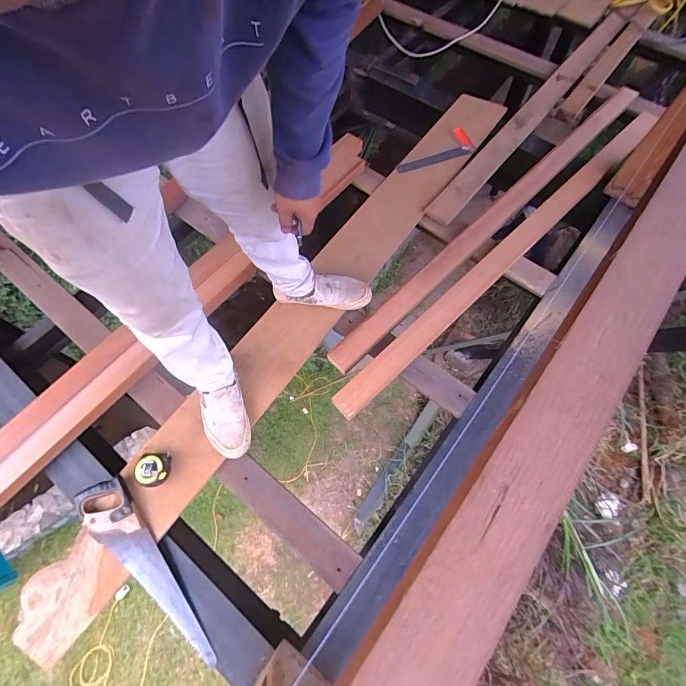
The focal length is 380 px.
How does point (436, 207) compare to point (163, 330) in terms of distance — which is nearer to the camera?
point (163, 330)

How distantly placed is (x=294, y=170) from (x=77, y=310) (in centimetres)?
93.5

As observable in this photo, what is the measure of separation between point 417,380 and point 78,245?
31.91 inches

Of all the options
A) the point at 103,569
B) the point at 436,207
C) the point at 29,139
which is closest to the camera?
the point at 29,139

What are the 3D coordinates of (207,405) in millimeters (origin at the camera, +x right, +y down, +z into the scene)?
(-337, 155, 937)

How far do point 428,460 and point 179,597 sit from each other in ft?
2.108

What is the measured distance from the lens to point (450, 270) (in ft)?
3.765

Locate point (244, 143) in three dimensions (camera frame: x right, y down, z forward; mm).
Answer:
(-152, -309, 580)

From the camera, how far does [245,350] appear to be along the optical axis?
1.042 meters

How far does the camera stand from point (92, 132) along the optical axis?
262 mm

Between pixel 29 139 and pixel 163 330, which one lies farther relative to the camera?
pixel 163 330

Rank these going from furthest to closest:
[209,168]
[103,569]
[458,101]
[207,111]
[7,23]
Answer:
[458,101] > [103,569] > [209,168] > [207,111] > [7,23]

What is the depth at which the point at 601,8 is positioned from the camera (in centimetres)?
184.3

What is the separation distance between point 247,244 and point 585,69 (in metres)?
1.695

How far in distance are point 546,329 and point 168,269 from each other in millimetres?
1027

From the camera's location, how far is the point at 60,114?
0.782ft

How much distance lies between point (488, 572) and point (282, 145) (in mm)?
550

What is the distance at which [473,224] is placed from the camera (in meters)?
1.211

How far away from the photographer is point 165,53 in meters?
0.226

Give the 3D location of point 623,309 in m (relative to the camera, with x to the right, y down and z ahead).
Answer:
(0.293, -0.035, 0.393)

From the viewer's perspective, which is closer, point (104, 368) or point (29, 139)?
point (29, 139)

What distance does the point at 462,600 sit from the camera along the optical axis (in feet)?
0.919

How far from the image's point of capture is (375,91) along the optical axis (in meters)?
1.887
